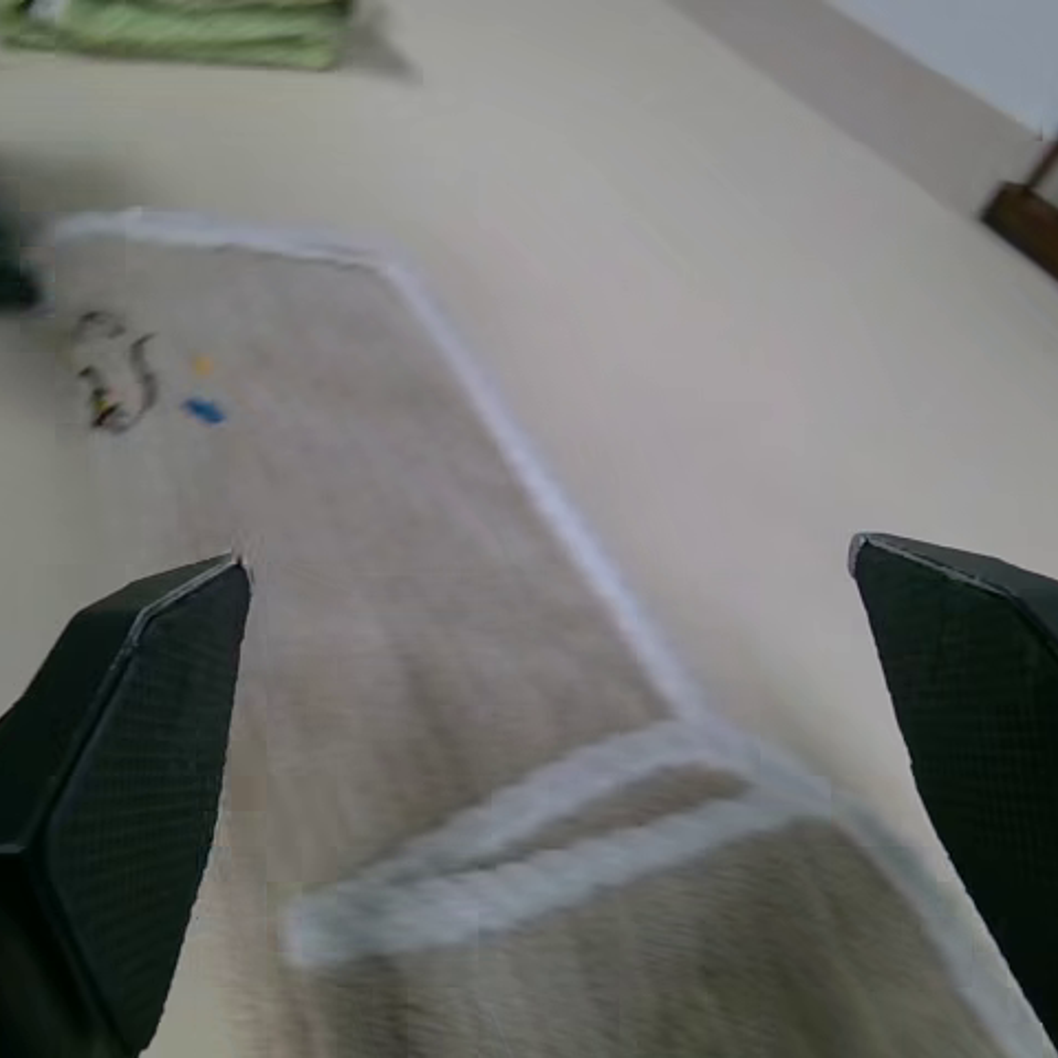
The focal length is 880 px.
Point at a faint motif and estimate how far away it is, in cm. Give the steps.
Location: (117, 371)
Edges: (76, 374), (148, 365)
Size in the image = sqrt((148 - 76)^2 + (374 - 365)^2) = 73 px
Actual size: about 1.9 cm
Depth = focal length * actual size / size in the image = 880 * 1.9 / 73 = 22.9 cm
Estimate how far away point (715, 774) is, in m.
0.182
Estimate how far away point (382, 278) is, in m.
0.290
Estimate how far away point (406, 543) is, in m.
0.215
